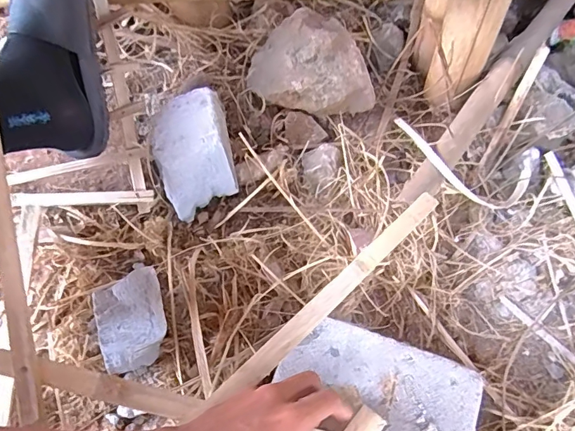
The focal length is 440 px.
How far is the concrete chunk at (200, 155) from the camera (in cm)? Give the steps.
Edge pixels: (170, 99), (206, 206)
Physical size ~ 15.9 cm
Size in pixels = sqrt((206 - 170)**2 + (206 - 99)**2) = 113 px
Depth = focal length * physical size / size in pixels = 440 * 15.9 / 113 = 61.9 cm
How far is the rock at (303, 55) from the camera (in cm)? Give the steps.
Edge pixels: (246, 84), (372, 84)
Physical size ~ 19.4 cm
Size in pixels = 372 - 246 = 126 px
Depth = focal length * physical size / size in pixels = 440 * 19.4 / 126 = 67.7 cm
